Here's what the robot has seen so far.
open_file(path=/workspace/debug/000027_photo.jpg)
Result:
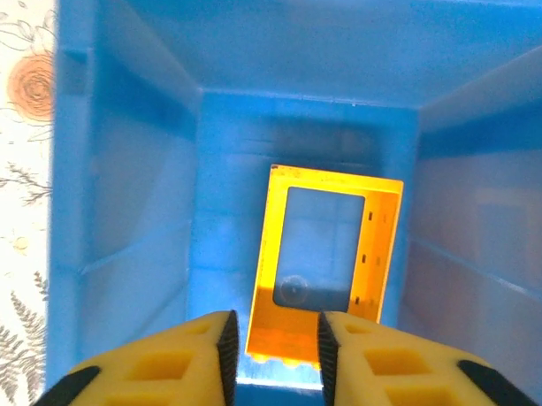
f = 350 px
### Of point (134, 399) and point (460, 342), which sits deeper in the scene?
Point (460, 342), I'd say.

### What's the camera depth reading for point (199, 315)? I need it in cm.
Looks like 20.5 cm.

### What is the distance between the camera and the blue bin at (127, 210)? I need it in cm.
12.3 cm, roughly.

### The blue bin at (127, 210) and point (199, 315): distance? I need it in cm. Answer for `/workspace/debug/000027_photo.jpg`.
Somewhere around 10.5 cm.

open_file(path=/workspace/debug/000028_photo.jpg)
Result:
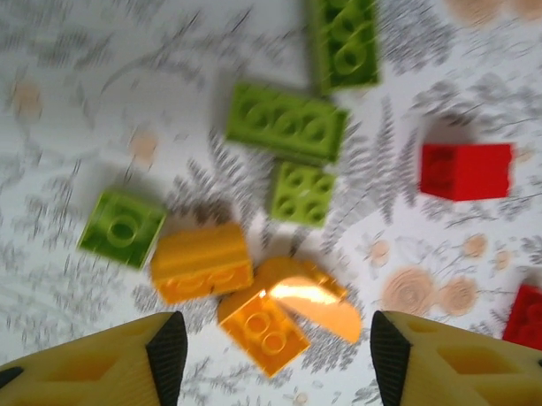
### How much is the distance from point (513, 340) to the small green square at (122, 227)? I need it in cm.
About 27.8 cm apart.

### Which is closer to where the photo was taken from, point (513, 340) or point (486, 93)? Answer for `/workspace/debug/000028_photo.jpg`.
Point (486, 93) sits closer.

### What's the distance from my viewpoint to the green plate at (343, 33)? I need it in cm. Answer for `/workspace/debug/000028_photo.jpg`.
17.3 cm.

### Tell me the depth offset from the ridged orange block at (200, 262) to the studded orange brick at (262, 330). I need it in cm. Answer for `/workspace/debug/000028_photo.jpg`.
2.7 cm more distance.

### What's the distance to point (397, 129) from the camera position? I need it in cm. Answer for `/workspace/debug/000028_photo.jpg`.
About 20.9 cm.

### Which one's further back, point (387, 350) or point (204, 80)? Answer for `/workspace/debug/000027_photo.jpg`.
That would be point (204, 80).

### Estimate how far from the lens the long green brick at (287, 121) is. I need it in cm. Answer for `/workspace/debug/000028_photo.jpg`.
The camera is 18.3 cm from the long green brick at (287, 121).

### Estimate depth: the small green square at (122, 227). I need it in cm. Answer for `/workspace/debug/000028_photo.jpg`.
The depth is 16.7 cm.

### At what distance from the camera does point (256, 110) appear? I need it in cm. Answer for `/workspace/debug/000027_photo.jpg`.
Depth: 19.4 cm.

